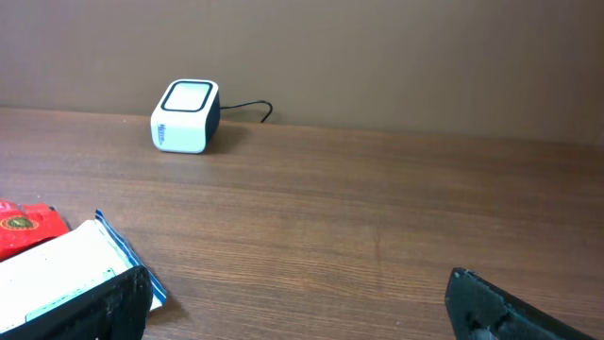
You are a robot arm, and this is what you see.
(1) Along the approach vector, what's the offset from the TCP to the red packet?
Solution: Estimated 7.2 inches.
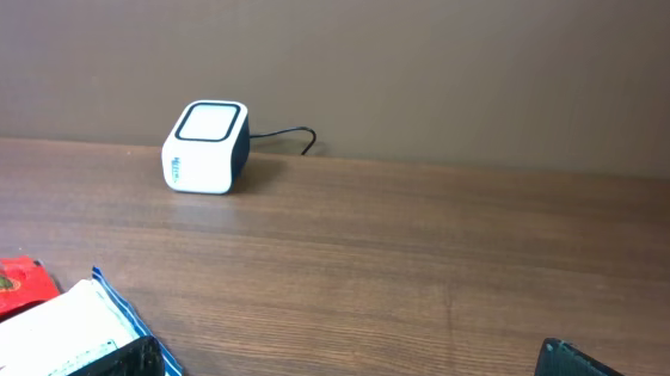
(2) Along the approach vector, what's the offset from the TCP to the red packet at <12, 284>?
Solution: Estimated 7.1 inches.
